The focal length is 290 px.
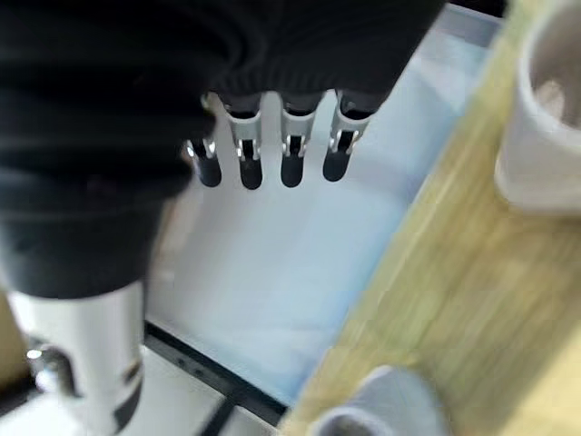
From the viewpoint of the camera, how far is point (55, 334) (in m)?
0.067

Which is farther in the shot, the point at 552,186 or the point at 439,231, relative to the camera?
the point at 439,231

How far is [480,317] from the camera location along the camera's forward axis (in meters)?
0.309

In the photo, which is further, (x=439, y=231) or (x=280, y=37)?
(x=439, y=231)

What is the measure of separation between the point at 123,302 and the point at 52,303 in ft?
0.047

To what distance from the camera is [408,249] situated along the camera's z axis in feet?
1.082

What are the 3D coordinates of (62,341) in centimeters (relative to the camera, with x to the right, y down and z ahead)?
(-5.1, 2.6, 6.8)

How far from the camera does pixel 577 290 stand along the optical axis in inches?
10.74

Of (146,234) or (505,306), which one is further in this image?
(505,306)

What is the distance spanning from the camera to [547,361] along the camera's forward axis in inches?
11.41

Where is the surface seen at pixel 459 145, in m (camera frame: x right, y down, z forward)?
(0.189, -0.089, 0.298)

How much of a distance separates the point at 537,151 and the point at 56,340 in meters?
0.250

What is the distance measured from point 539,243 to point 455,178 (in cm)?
10.0

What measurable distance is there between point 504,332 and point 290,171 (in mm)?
297

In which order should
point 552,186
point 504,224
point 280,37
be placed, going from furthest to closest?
point 504,224
point 552,186
point 280,37

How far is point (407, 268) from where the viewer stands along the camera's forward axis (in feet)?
1.090

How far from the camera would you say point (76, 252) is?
6.0 cm

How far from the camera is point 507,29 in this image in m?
0.273

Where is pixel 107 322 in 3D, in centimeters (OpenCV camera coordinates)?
(-4.1, 2.2, 7.0)

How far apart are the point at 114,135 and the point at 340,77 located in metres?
0.051

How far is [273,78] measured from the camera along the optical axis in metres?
0.066

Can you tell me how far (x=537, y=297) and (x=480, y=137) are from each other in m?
0.170

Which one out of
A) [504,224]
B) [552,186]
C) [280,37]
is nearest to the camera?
[280,37]
